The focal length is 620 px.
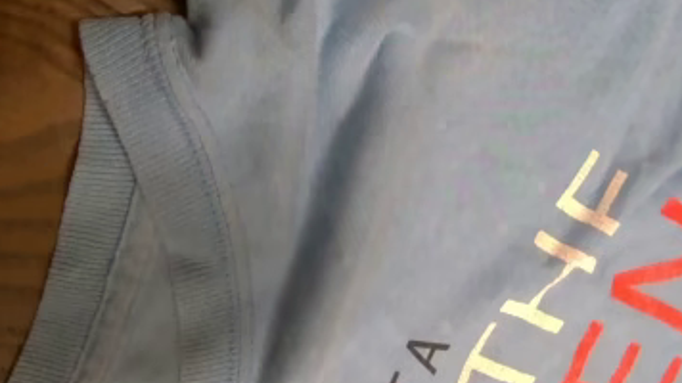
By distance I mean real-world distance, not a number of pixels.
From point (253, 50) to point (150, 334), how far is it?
8.2 centimetres

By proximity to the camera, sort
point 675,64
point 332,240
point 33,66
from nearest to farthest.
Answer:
point 33,66, point 332,240, point 675,64

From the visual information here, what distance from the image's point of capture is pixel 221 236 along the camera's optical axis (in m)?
0.171

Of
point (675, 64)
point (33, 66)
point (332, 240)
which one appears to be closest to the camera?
point (33, 66)

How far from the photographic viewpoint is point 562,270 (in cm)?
21.5

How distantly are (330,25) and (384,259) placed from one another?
70 mm

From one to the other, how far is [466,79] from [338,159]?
0.045 meters

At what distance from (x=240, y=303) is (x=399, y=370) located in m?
0.059

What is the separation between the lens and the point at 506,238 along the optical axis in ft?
0.669

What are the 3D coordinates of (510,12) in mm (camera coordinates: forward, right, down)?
(188, 50, -52)

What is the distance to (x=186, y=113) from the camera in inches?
6.35

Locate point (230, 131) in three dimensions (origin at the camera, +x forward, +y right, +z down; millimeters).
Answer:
(166, -29, -16)

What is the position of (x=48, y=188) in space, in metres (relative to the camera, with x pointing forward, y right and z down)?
(0.154, -0.073, -0.001)

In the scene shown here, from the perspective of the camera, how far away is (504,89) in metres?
0.192

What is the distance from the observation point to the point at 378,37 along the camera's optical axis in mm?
175

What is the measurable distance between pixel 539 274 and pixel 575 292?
1.9cm

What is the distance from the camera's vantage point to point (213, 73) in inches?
6.36

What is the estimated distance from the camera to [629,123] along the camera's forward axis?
0.212 meters

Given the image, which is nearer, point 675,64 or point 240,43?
point 240,43

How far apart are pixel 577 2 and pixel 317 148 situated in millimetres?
93

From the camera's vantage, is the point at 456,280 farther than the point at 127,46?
Yes

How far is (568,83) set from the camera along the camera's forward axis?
0.200 metres

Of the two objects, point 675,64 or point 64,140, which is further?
point 675,64
